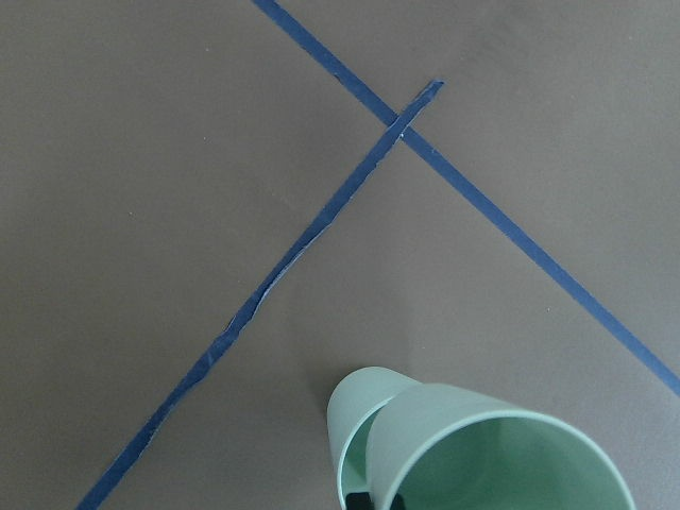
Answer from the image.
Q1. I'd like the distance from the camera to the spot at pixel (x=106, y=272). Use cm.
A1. The distance from the camera to the spot at pixel (x=106, y=272) is 27.4 centimeters.

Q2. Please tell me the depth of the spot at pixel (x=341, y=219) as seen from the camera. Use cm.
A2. Measured from the camera, the spot at pixel (x=341, y=219) is 29.6 centimeters away.

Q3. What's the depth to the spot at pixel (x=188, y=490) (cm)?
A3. The camera is separated from the spot at pixel (x=188, y=490) by 28.8 centimeters.

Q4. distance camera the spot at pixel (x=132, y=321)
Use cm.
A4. The photo places the spot at pixel (x=132, y=321) at a depth of 27.8 centimeters.

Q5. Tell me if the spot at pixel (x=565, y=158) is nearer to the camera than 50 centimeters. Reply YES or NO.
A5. YES

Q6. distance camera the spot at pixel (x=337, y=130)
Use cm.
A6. In camera coordinates, the spot at pixel (x=337, y=130) has a depth of 29.3 centimeters.

